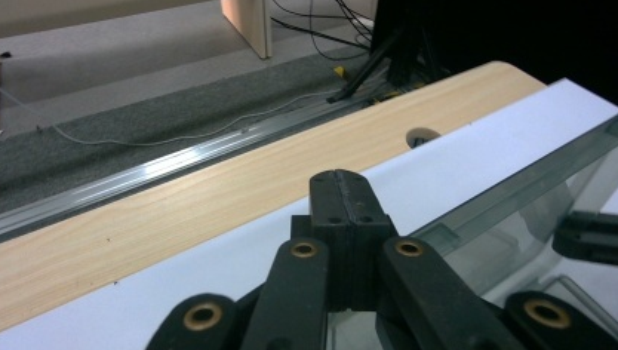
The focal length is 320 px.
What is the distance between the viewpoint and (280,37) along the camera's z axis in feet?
6.113

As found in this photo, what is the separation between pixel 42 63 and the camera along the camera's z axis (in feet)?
5.370

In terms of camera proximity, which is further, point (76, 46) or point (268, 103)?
point (76, 46)

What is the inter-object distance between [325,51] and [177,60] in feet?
2.608

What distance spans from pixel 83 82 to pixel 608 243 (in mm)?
1927

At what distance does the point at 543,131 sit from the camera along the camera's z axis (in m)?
0.381

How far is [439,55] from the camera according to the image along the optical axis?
127.7 cm

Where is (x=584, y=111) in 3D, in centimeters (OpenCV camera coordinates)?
(35.2, -8.1, 40.7)

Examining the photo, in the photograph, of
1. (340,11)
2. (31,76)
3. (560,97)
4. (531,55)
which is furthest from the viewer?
(340,11)

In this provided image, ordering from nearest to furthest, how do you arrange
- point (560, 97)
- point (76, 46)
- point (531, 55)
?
point (560, 97) < point (531, 55) < point (76, 46)

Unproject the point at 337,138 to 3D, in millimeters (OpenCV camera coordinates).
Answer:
(34, -45, 394)

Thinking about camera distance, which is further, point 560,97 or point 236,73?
point 236,73

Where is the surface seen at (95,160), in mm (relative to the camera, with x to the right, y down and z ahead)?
(-834, -55, 1243)

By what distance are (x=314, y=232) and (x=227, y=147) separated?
1224mm

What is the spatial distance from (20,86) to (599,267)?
82.77 inches

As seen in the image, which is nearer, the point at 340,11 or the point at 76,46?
the point at 76,46

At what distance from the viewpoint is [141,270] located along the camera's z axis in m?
0.259

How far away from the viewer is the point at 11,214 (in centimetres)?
100.1

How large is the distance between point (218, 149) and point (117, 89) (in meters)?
0.697

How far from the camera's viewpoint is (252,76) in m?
1.613

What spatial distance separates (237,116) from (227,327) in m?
1.433

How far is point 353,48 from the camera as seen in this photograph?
178.7 centimetres

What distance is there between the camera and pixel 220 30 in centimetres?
189.5
